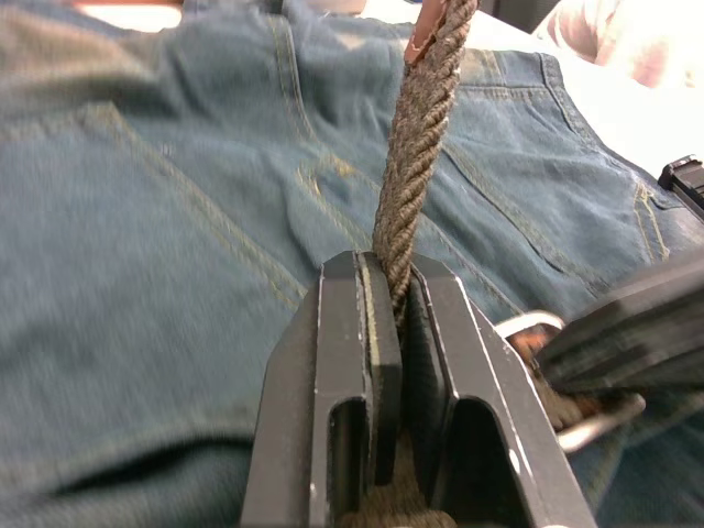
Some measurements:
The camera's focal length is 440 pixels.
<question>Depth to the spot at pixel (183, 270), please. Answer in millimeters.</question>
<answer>About 153 mm.</answer>
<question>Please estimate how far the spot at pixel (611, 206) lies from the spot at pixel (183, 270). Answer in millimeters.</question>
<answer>About 259 mm.</answer>
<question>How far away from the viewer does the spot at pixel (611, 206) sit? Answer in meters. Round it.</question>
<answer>About 0.27 m.</answer>
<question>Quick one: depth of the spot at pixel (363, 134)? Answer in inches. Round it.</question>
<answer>About 10 in.</answer>
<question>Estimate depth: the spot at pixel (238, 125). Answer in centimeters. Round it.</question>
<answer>About 23 cm.</answer>
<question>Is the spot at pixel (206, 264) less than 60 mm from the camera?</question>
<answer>No.</answer>
